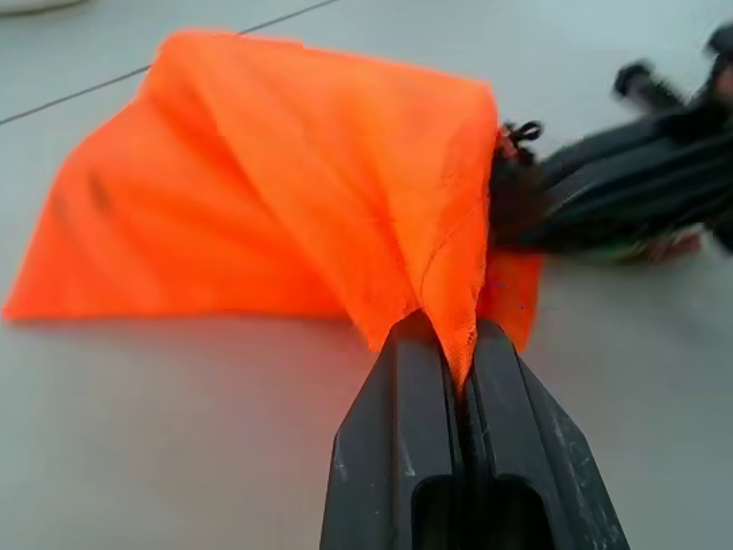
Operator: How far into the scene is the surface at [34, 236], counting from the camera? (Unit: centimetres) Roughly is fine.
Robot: 16 centimetres
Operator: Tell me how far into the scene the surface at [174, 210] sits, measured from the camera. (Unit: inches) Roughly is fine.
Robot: 6 inches
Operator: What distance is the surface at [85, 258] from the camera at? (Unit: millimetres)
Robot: 155 millimetres
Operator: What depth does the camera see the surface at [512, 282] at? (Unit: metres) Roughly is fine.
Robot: 0.16 metres
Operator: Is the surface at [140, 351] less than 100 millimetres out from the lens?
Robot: no
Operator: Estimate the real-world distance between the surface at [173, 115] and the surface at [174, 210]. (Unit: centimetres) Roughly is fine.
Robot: 3 centimetres
